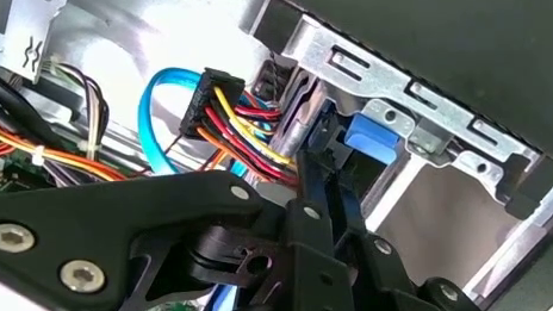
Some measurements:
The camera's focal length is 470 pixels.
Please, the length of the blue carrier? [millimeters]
~17mm
